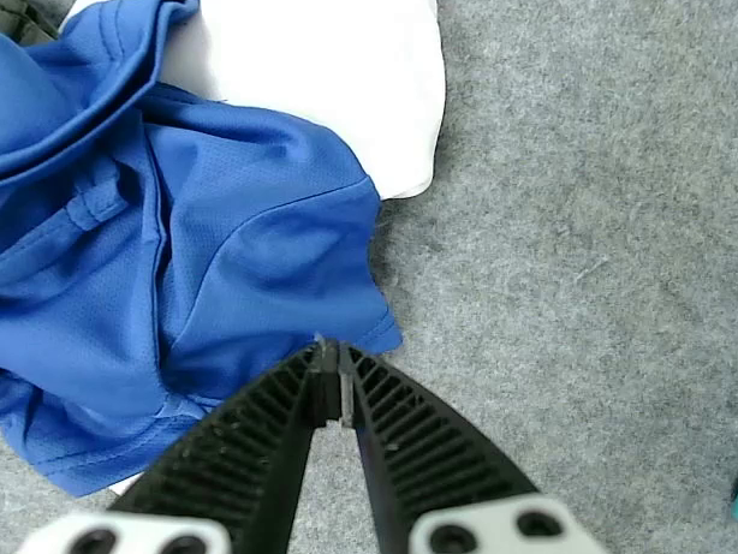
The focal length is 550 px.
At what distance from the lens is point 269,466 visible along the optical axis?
90mm

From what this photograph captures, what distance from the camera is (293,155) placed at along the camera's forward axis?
184 mm

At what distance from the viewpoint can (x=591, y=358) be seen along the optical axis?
10.86 inches

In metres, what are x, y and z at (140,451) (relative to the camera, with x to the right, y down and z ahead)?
(-0.088, 0.067, 0.211)

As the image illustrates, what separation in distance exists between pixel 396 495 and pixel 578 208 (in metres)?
0.215

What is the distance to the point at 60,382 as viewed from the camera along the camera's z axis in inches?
6.92

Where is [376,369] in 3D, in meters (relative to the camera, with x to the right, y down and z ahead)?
(0.002, 0.020, 0.119)

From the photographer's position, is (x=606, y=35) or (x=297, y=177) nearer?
(x=297, y=177)

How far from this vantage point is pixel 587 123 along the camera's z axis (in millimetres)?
259

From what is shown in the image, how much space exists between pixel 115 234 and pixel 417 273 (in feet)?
0.454

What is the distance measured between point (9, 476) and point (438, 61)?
29.6 centimetres

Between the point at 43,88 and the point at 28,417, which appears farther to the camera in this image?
the point at 28,417

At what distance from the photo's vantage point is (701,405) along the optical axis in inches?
10.99

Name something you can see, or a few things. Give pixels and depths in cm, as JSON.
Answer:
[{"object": "blue shirt", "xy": [172, 261], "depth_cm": 18.1}, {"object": "white shirt", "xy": [316, 57], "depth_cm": 20.7}]

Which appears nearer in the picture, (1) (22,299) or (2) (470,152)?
(1) (22,299)

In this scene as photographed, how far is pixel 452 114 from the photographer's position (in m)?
0.258

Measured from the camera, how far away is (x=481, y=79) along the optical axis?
0.256 m

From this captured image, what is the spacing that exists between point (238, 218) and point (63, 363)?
7.2 cm
